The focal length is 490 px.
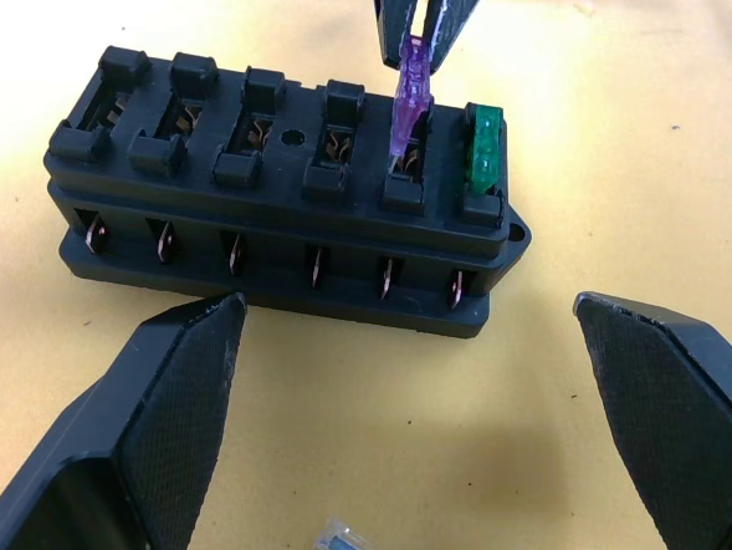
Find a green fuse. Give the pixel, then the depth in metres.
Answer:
(484, 148), 0.097 metres

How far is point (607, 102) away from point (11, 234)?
0.173 m

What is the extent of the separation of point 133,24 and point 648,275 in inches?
6.60

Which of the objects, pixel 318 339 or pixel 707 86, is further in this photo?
pixel 707 86

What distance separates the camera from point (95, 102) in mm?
100

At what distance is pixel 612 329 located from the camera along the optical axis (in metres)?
0.088

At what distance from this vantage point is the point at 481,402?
10.8 centimetres

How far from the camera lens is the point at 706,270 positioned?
129 millimetres

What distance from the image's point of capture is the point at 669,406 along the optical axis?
72 mm

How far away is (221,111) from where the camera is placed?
0.335 feet

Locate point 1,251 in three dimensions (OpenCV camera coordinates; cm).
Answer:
(-8.3, -0.5, 11.2)

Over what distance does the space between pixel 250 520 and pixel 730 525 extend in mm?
75

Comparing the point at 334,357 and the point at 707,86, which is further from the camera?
the point at 707,86

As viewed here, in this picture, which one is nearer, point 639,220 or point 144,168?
point 144,168

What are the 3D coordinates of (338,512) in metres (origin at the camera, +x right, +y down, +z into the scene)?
(-0.005, 0.045, 0.095)

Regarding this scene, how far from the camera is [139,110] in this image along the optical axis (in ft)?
0.327

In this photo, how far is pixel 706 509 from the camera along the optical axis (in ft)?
0.212

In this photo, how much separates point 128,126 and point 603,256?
0.115 meters
